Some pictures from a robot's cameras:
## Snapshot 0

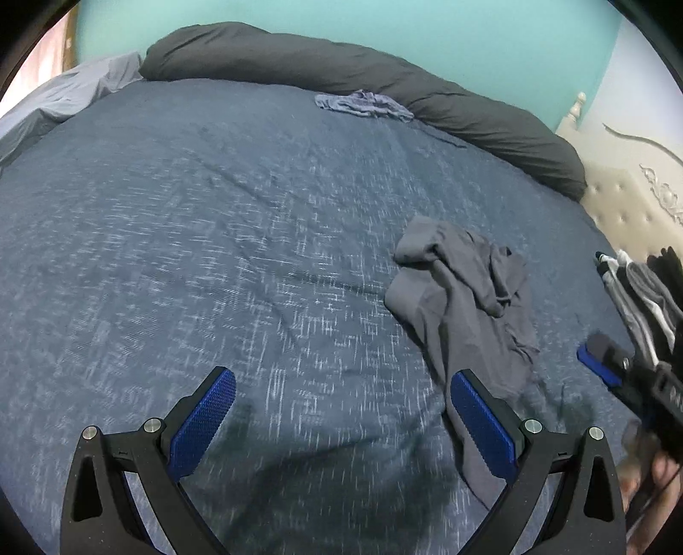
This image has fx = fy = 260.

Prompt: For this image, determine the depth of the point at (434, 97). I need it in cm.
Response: 64.3 centimeters

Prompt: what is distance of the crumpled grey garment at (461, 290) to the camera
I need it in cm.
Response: 21.5 centimeters

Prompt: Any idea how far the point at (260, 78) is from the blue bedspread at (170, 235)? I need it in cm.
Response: 70.3 centimeters

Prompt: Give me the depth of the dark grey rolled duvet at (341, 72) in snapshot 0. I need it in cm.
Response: 57.3 centimeters

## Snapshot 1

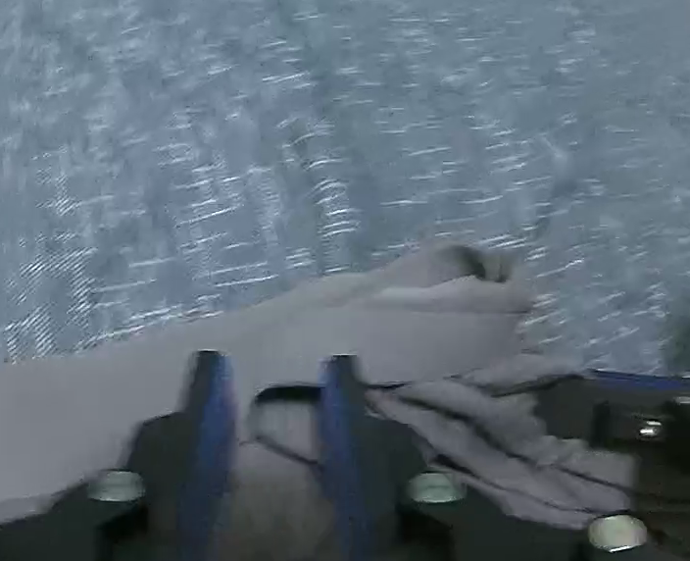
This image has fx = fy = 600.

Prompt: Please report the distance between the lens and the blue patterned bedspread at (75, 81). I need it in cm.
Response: 20.9 centimeters

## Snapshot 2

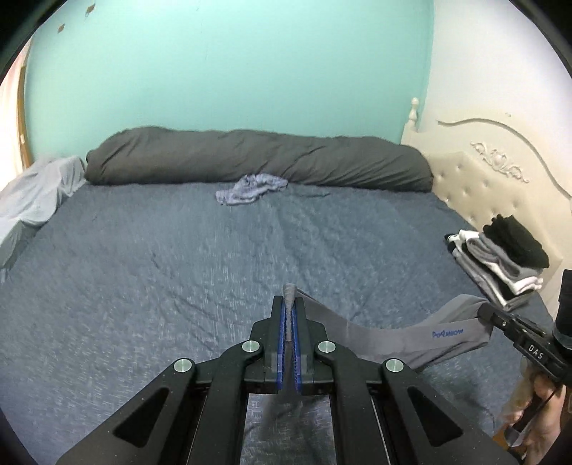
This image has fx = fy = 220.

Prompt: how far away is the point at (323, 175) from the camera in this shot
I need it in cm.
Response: 95.3 centimeters

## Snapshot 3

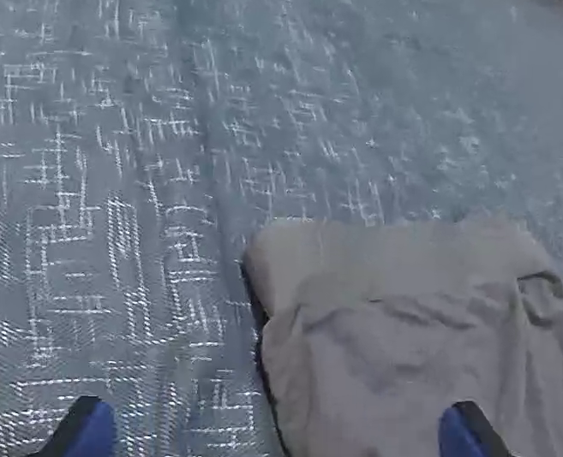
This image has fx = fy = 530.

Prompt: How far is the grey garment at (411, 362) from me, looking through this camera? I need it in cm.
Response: 19.9 centimeters

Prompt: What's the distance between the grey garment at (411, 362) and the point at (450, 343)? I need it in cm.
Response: 2.7 centimeters

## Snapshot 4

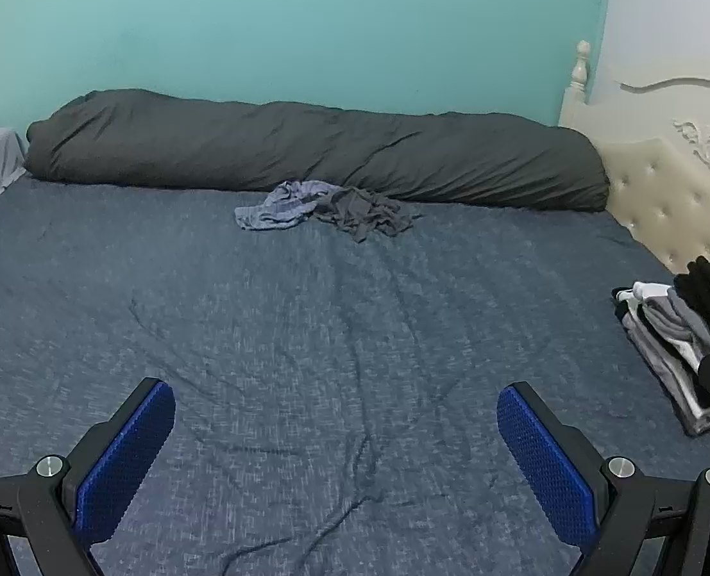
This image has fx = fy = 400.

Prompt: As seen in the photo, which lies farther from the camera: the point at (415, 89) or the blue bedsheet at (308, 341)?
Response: The point at (415, 89)

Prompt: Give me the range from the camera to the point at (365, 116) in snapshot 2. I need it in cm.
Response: 114.0 centimeters

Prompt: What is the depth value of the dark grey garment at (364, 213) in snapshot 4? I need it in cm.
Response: 97.8 centimeters

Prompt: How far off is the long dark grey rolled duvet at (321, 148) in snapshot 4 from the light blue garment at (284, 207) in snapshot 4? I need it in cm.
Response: 21.3 centimeters

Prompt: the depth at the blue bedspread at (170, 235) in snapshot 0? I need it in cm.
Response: 19.2 centimeters

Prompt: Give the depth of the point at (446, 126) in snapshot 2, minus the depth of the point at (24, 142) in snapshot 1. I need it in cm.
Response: 68.7 centimeters

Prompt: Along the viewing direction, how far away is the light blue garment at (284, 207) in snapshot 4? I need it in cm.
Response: 91.1 centimeters

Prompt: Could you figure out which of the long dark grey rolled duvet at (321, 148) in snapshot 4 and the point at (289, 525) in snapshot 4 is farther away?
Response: The long dark grey rolled duvet at (321, 148) in snapshot 4

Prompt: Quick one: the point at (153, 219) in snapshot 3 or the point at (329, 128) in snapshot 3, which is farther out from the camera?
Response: The point at (329, 128) in snapshot 3

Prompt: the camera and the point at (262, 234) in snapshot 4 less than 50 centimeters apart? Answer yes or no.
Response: No

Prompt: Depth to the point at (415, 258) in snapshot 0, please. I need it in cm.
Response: 23.6 centimeters

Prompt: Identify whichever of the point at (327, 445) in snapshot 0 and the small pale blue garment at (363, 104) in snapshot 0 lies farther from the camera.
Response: The small pale blue garment at (363, 104) in snapshot 0

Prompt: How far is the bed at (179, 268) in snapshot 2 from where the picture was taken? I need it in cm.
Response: 48.0 centimeters

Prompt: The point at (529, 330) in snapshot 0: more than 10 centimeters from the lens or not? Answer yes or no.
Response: Yes

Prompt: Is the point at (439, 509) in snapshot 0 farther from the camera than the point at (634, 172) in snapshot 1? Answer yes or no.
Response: No

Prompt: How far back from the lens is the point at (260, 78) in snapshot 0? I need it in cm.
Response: 56.6 centimeters

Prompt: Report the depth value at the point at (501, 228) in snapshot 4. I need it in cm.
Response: 102.2 centimeters

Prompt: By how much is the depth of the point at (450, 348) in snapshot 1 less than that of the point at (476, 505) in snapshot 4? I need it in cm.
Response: 27.9 centimeters

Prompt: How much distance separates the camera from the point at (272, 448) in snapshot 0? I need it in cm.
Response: 13.3 centimeters

